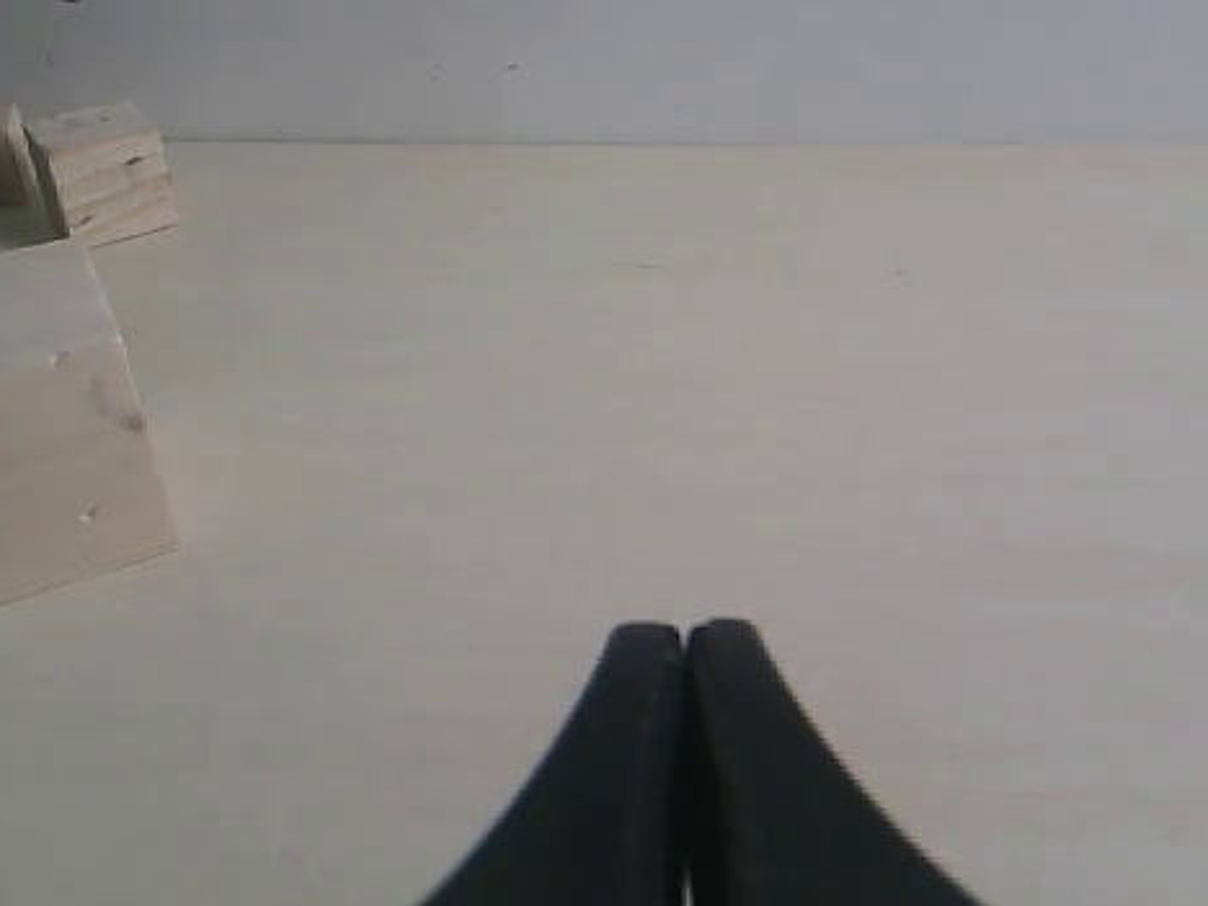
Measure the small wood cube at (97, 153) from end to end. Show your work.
Physical size ≈ 6.4 cm
Edge pixels: (86, 108), (119, 238)
Size in pixels = sqrt((119 - 86)^2 + (238 - 108)^2) = 134 px
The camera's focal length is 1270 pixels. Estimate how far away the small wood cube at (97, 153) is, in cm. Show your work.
Distance = focal length * physical size / size in pixels = 1270 * 6.4 / 134 = 60.7 cm
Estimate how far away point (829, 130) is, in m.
0.681
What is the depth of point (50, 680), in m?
0.365
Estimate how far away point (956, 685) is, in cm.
35.7
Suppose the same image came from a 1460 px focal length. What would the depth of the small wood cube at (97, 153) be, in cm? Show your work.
Distance = focal length * physical size / size in pixels = 1460 * 6.4 / 134 = 69.7 cm
